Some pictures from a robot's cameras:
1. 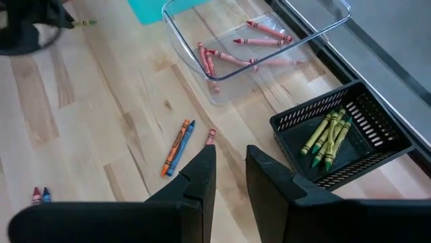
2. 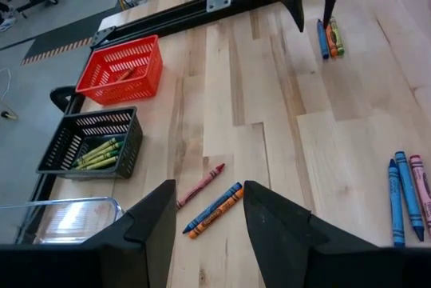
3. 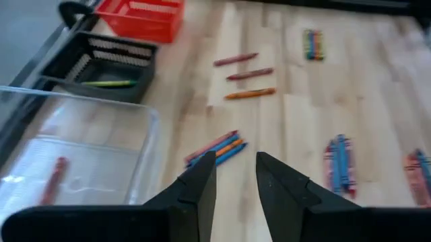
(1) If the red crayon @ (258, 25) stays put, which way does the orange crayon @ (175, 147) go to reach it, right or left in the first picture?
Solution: right
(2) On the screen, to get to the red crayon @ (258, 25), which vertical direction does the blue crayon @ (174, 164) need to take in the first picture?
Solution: up
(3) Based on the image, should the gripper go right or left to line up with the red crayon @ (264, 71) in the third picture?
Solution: right
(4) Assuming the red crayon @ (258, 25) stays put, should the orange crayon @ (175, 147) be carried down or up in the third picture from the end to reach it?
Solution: up
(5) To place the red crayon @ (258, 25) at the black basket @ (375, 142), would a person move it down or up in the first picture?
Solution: down
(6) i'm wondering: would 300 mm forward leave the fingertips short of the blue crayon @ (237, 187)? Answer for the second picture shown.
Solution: no
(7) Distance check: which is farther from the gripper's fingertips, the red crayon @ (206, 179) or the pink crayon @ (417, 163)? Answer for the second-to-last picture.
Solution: pink crayon
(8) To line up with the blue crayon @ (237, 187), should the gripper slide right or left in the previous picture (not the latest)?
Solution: right
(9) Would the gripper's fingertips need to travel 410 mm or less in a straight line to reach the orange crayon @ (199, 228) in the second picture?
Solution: yes
